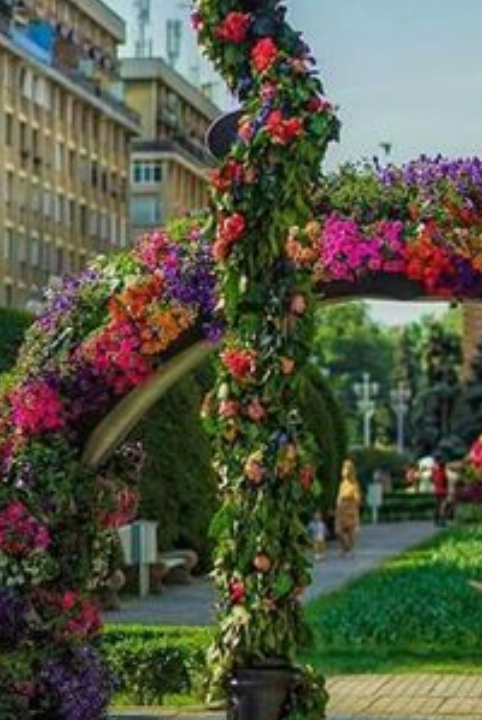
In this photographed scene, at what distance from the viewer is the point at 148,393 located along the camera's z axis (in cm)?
1628

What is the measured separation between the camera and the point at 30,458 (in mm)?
16277

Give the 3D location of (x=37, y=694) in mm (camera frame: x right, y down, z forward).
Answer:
(-1324, 2177, 16548)

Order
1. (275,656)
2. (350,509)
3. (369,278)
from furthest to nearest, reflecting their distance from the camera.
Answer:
(350,509) > (369,278) > (275,656)

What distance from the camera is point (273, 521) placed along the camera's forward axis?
31.9 ft

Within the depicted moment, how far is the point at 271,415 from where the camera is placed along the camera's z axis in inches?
386

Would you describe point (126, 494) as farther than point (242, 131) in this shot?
Yes

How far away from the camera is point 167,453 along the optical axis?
34.6 meters

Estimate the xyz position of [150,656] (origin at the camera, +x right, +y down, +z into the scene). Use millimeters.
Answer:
(-702, 2297, 19706)

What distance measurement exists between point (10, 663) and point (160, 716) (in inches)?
105

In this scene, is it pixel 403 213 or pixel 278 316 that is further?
pixel 403 213

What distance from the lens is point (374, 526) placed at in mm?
57837

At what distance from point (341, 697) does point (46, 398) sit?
16.8ft

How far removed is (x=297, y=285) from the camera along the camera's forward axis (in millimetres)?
9838

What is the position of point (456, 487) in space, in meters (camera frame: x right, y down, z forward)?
(5.09, 3.01, 59.90)

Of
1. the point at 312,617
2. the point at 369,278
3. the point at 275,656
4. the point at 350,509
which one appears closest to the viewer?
the point at 275,656

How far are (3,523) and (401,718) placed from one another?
12.9 ft

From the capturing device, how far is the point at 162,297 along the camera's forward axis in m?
15.7

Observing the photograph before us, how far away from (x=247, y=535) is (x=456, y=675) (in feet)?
42.0

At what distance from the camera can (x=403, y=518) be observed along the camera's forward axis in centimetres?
6133

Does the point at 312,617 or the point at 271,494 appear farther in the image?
the point at 312,617

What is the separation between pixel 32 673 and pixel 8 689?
0.27m

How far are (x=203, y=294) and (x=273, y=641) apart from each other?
6020mm
